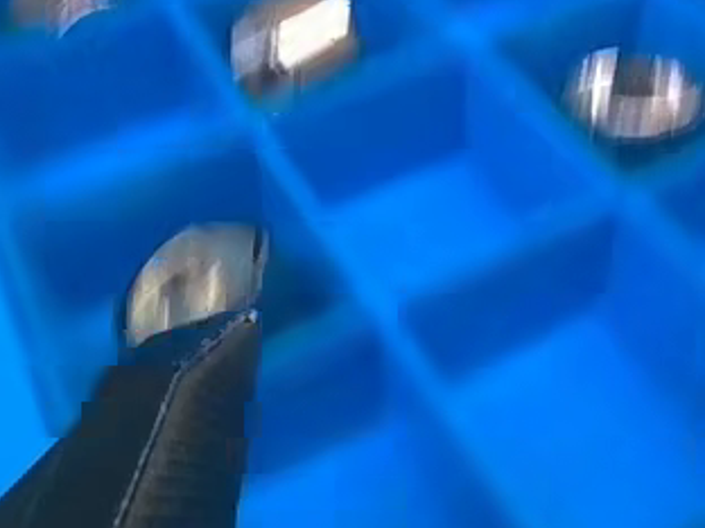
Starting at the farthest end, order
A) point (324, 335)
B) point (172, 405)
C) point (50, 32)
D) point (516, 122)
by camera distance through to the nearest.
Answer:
point (50, 32), point (516, 122), point (324, 335), point (172, 405)

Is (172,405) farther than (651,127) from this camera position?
No

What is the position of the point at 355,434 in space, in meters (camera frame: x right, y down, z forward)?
(0.001, 0.031, 0.163)

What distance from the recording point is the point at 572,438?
16.1cm

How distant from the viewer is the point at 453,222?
0.643ft

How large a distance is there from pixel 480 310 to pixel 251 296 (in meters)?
0.043

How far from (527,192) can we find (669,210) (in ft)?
0.099

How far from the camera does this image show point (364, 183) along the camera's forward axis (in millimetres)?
204

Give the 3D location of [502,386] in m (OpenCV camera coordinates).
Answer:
(0.029, 0.024, 0.171)

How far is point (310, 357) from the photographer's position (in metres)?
0.149

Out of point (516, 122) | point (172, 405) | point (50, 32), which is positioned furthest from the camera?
point (50, 32)

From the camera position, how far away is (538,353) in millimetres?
174

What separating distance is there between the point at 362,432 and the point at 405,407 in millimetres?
16

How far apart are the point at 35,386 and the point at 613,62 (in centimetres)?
14.2

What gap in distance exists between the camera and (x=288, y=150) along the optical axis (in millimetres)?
194

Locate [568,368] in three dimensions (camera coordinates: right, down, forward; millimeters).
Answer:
(42, 21, 171)

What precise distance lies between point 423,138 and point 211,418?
0.130 metres

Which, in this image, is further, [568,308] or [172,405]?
[568,308]

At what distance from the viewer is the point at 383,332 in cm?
14.9

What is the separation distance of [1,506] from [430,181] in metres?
0.150

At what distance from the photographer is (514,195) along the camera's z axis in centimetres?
19.4

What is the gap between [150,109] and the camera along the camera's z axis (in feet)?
0.738
